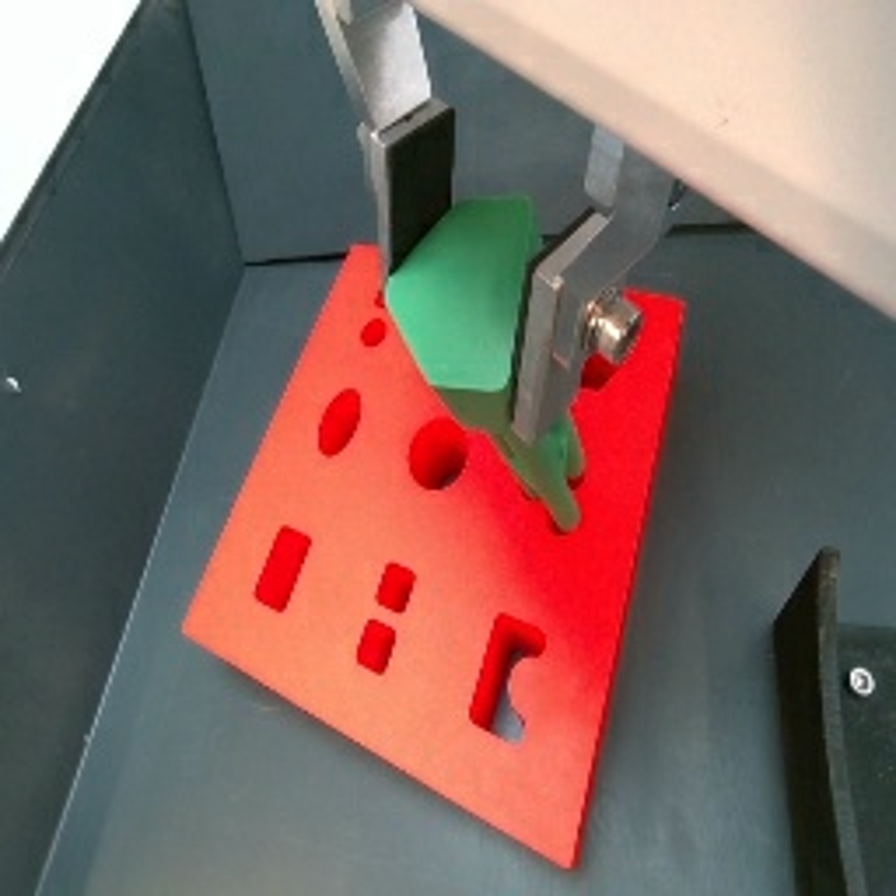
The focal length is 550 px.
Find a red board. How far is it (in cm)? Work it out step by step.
Location: (379, 565)
Opposite edges: (237, 507), (629, 584)
Span in pixels = sqrt((629 - 237)^2 + (584 - 507)^2) = 399 px
Real span ≈ 22.8 cm
Depth = focal length * real span / span in pixels = 550 * 22.8 / 399 = 31.4 cm
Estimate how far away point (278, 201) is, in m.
0.475
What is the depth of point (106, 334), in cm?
39.2
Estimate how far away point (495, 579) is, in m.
0.278
